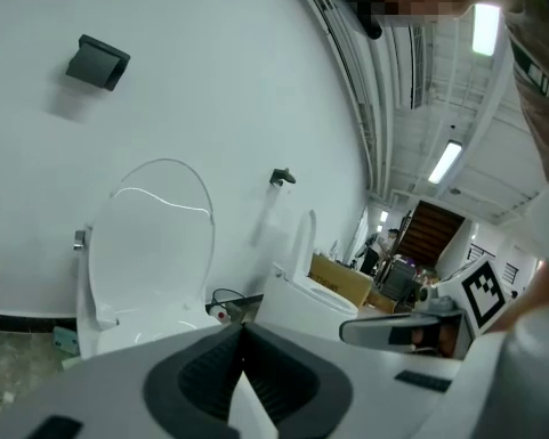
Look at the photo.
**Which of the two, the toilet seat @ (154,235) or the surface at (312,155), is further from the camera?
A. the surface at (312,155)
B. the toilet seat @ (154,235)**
A

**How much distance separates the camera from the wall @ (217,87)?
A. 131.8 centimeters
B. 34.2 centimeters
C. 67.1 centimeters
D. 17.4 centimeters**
C

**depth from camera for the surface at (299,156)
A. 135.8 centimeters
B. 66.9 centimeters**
A

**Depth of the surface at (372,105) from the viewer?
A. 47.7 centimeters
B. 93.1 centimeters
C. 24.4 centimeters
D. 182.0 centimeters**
D

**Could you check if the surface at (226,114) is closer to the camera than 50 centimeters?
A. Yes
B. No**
B

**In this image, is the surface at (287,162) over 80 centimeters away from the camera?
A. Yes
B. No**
A

